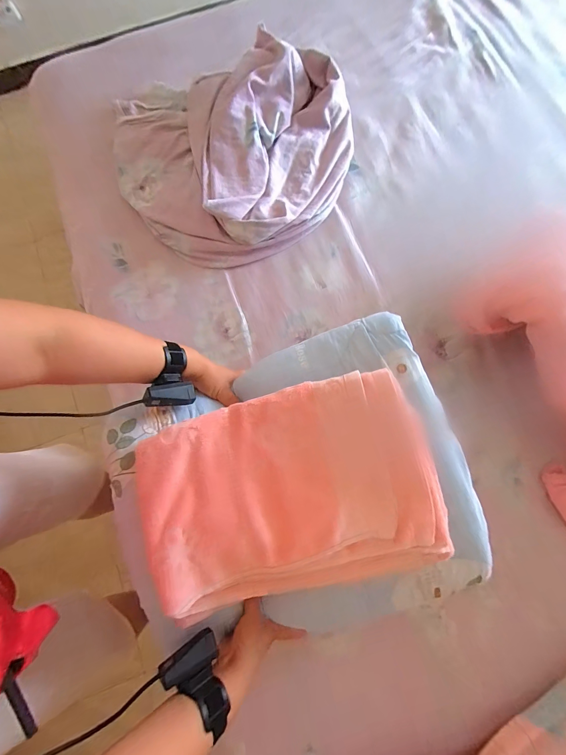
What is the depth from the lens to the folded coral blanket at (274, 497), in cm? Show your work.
Edges: (141, 530), (433, 459)
Actual size parallel to the image plane ≈ 38.5 cm
Size in pixels = √((433 - 141)² + (530 - 459)²) = 301 px
Focal length ≈ 320 px
Distance from the camera = focal length × actual size / size in pixels = 320 × 38.5 / 301 = 40.9 cm
